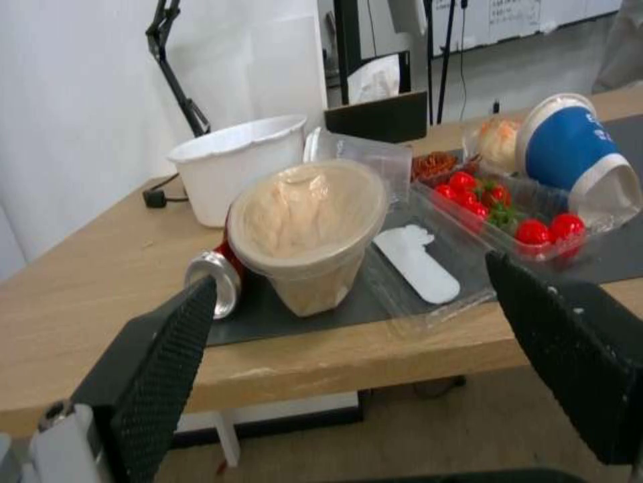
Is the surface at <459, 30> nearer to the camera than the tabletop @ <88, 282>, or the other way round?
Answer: I'd say the tabletop @ <88, 282>.
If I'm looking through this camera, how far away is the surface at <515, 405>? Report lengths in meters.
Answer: Close to 1.07 meters.
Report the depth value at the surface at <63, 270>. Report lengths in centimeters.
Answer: It's about 47 centimeters away.
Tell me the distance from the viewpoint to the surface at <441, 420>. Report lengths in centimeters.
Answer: About 107 centimeters from the camera.
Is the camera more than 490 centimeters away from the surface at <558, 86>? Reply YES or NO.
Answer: NO
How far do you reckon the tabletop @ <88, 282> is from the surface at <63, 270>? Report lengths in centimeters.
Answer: 8 centimeters
